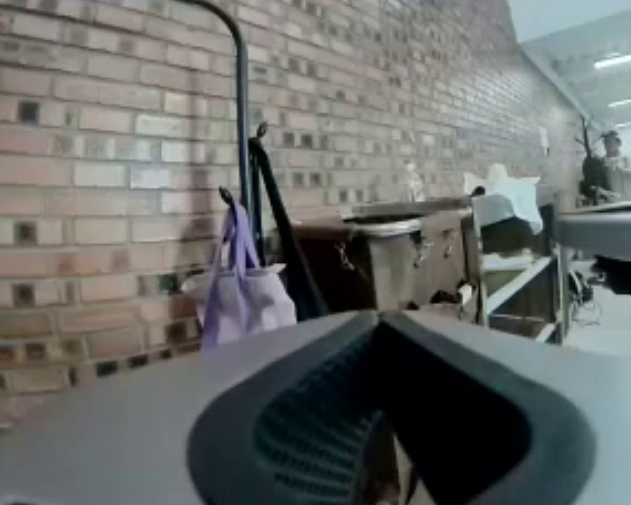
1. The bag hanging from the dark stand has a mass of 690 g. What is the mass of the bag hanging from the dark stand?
690 g
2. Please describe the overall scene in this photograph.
The photograph shows an indoor space beside a patterned brick wall, with the dark jaws of a gripper in the foreground above a pale grey surface. A small bag hangs from a dark stand near the wall, and a brown container and shelving stand beyond it. Ceiling lights and further furnishings are visible in the background on the right.
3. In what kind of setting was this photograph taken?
It was taken indoors, in a room with a brick wall.
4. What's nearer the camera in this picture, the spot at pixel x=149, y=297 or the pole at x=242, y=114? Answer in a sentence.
It looks like the pole at x=242, y=114 is nearer.
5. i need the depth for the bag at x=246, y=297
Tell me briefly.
64 cm or so.
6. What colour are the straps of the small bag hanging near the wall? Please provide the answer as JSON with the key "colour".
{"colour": "purple"}
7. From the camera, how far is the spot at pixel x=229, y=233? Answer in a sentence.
It's 67 cm away.
